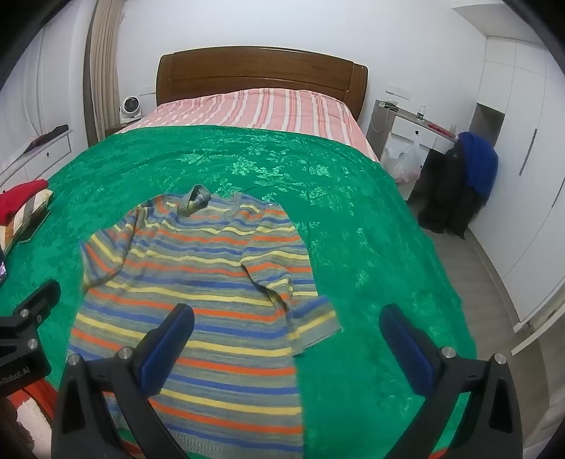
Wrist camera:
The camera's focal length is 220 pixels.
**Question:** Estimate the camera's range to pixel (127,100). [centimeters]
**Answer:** 134.9

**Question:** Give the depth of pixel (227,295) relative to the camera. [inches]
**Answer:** 12.4

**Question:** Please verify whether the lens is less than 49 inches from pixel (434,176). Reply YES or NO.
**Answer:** NO.

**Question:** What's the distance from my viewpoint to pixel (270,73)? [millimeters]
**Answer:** 1392

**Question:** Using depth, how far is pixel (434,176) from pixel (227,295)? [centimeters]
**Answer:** 201.9

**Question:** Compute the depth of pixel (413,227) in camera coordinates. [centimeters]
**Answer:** 56.2

